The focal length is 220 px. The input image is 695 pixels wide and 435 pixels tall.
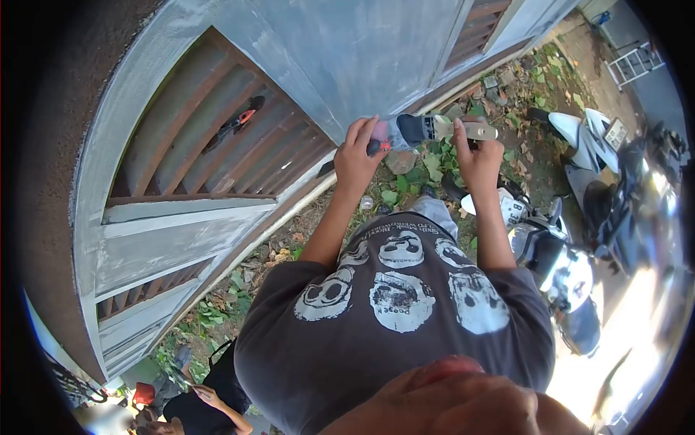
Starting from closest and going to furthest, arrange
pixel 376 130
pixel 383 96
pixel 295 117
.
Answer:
pixel 376 130 → pixel 295 117 → pixel 383 96

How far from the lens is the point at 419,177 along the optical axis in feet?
4.765

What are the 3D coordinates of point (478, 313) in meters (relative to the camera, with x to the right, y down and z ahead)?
(0.147, 0.119, 0.221)

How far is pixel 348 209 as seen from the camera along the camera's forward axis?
0.443 meters

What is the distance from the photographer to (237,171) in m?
0.548

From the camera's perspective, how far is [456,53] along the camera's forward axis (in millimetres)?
721

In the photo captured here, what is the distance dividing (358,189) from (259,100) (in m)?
0.301

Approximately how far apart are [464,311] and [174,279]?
1.188 metres

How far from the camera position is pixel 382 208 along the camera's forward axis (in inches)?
60.13

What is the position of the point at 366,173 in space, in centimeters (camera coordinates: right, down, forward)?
(1.7, -8.1, 42.2)

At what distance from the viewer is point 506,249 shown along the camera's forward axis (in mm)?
358

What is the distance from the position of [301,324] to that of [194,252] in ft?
2.336

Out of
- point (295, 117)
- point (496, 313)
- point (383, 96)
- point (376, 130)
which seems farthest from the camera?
point (383, 96)

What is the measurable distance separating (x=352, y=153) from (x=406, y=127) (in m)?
0.131

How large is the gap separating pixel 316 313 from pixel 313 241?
240 millimetres

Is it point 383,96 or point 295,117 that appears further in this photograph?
point 383,96

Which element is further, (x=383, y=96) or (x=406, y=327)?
(x=383, y=96)

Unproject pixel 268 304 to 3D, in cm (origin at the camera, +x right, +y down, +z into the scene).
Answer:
(-12.8, 12.8, 28.5)

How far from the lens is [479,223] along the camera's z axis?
1.145 ft

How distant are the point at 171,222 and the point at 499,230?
682 mm

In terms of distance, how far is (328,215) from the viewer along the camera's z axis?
0.456 m

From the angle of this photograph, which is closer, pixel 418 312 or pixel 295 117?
pixel 418 312

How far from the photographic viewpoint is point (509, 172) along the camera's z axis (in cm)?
139.8
